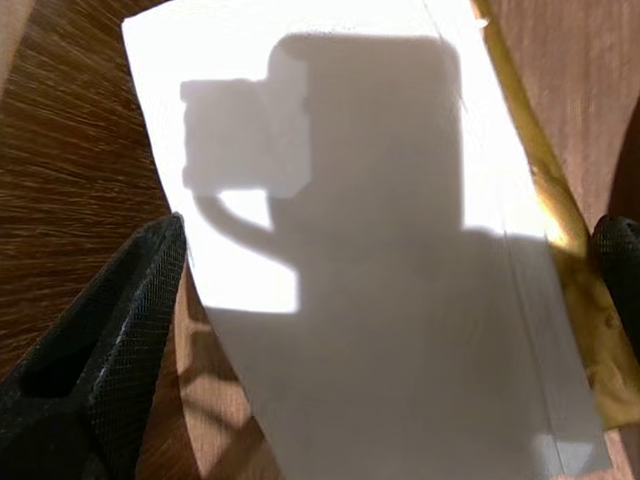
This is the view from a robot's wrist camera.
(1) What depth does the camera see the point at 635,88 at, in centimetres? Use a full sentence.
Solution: By my estimate, the point at 635,88 is 17.0 centimetres from the camera.
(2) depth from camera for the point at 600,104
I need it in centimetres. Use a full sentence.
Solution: From where the picture was taken, the point at 600,104 is about 17.3 centimetres away.
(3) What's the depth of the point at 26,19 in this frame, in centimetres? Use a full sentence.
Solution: Seen from the camera, the point at 26,19 lies at a depth of 11.4 centimetres.
